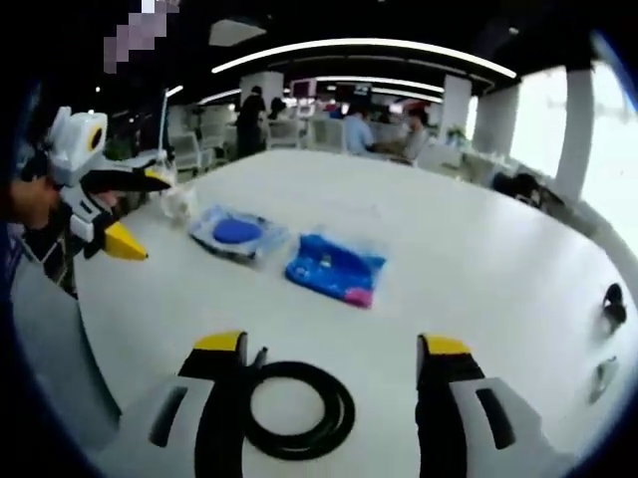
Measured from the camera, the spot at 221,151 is 330.2 cm away.
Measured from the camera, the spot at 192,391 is 4.9 cm away.
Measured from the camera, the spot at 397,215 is 47.6 cm away.
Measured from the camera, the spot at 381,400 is 15.9 cm away.
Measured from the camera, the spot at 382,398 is 16.1 cm away.
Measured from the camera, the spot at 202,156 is 236.6 cm away.
